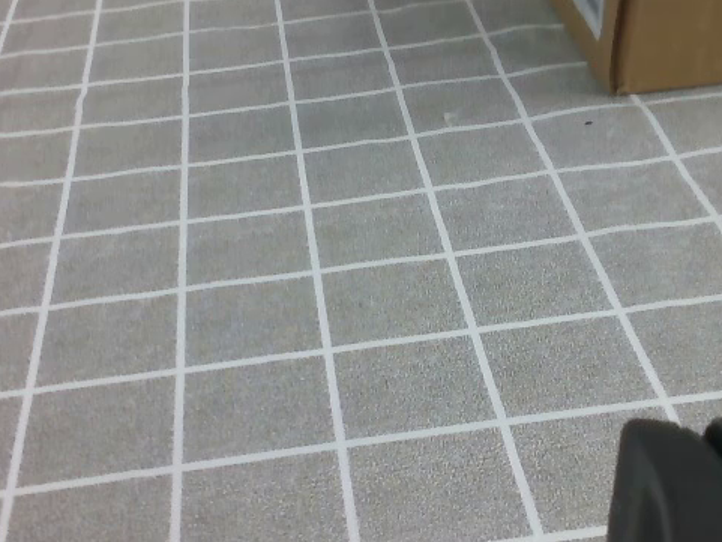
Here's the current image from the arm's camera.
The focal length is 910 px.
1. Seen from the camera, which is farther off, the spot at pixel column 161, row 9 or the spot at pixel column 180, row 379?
the spot at pixel column 161, row 9
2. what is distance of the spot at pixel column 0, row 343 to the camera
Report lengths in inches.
12.2 in
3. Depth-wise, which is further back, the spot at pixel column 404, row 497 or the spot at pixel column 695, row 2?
the spot at pixel column 695, row 2
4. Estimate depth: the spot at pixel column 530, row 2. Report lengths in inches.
18.6 in
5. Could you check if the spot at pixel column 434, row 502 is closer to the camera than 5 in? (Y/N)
N
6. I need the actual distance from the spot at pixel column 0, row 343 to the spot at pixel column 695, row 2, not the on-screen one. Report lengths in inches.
11.5 in
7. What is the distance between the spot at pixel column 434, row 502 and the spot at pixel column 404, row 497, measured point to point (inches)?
0.3 in
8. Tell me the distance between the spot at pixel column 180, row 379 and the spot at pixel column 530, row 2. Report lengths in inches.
11.3 in
